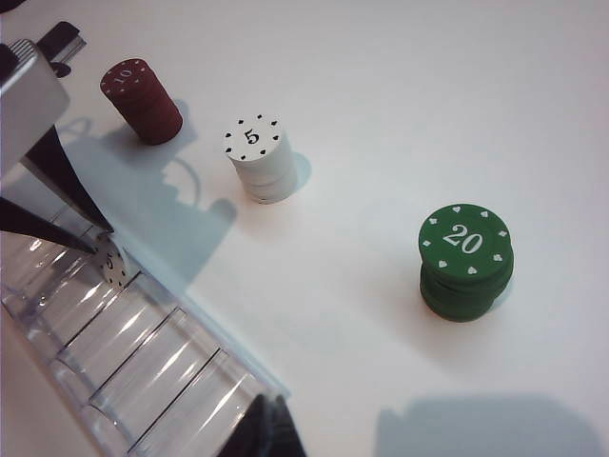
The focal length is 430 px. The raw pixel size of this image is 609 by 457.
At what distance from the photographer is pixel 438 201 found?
27.0 cm

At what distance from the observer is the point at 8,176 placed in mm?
378

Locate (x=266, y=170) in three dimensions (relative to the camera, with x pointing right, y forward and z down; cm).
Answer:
(-2.7, 26.6, -3.5)

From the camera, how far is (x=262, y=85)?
364 millimetres

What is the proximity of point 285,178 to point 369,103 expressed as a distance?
96 mm

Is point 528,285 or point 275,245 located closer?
point 528,285

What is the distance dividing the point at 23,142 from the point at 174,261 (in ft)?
0.480

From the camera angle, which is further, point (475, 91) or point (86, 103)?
point (86, 103)

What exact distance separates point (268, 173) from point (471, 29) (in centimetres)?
20.6

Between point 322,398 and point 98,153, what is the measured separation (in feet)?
0.909

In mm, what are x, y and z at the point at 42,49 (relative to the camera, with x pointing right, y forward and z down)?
(-143, 231, -95)

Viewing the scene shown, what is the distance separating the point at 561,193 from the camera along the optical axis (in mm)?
254

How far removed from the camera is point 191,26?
0.434 metres

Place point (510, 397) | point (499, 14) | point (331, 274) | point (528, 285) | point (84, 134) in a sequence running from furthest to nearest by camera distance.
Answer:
1. point (84, 134)
2. point (499, 14)
3. point (331, 274)
4. point (528, 285)
5. point (510, 397)

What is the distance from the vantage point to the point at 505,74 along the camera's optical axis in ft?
1.014

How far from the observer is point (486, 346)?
8.71 inches

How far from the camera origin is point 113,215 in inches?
12.85

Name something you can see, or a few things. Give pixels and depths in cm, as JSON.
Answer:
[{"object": "chip", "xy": [115, 268], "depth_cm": 28.6}, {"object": "box", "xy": [143, 363], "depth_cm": 25.9}]
